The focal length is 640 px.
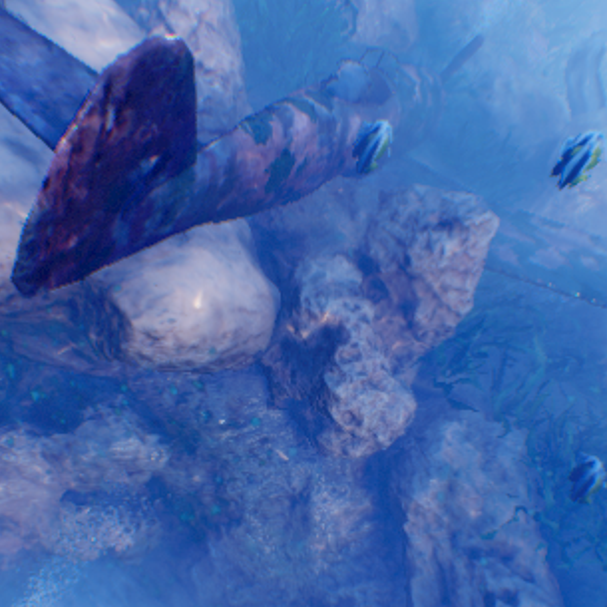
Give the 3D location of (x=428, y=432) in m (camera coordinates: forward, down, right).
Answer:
(8.96, 1.91, 1.81)

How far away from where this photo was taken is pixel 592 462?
24.2 ft

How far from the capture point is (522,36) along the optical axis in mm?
19462

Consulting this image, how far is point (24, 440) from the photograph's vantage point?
8032 mm

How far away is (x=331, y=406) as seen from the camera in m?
7.12

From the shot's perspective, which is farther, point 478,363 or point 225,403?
point 478,363

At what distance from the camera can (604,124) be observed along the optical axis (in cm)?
1395

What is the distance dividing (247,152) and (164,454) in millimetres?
4122

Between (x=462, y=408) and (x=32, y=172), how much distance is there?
6.33 metres

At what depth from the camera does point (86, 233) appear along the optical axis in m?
4.72

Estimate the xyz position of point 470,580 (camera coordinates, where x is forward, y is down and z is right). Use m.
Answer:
(8.14, 3.81, 2.30)

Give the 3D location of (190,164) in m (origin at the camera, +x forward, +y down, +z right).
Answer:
(5.75, -1.11, -0.96)

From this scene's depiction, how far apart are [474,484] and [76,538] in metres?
5.88

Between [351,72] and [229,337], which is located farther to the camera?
[351,72]

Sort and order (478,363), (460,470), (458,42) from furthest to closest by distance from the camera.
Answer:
(458,42), (478,363), (460,470)

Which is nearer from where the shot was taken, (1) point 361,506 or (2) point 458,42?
(1) point 361,506

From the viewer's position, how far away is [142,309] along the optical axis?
6.62 meters

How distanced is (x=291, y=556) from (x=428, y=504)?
94.2 inches

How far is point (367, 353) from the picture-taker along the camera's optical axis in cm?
745

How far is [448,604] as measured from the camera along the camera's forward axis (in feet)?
26.8

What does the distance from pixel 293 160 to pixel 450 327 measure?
3.13m

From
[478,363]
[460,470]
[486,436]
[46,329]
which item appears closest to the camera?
[46,329]

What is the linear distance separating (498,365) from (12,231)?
297 inches
